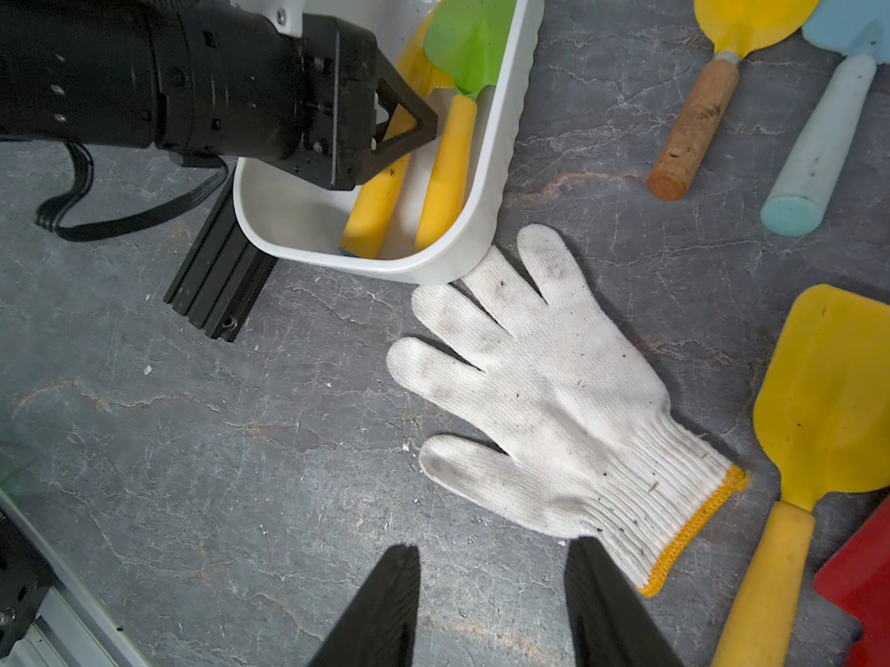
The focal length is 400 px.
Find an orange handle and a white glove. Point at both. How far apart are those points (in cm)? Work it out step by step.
Orange handle: pixel (674, 169), depth ≈ 21.7 cm
White glove: pixel (602, 470), depth ≈ 22.1 cm
Gap across the image ≈ 15.7 cm
Depth gap = 22.1 - 21.7 = 0.4 cm
Straight-line distance = √(gap across the image² + depth gap²) = √(15.7² + 0.4²) = 15.7 cm
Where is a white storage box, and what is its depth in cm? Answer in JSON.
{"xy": [292, 217], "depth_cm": 28.2}
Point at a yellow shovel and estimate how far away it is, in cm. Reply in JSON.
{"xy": [869, 371], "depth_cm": 20.1}
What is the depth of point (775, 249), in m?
0.229
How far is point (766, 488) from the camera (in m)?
0.213
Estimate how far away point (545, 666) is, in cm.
22.3
